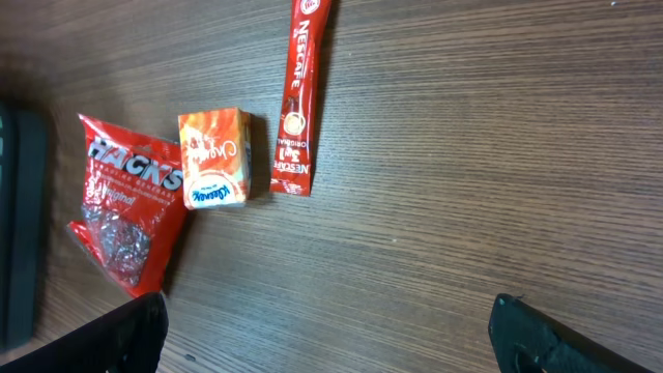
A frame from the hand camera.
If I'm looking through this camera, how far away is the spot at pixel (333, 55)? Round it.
0.24 m
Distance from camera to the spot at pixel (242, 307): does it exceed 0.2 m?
yes
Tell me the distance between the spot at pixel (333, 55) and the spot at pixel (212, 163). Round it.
0.12 m
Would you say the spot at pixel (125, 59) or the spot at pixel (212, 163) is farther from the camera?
the spot at pixel (125, 59)
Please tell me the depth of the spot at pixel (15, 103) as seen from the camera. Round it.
0.45 m
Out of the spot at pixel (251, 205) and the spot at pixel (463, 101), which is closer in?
the spot at pixel (463, 101)
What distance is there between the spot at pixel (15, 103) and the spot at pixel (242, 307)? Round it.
0.44 m
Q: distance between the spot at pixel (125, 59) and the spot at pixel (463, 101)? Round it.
0.33 m
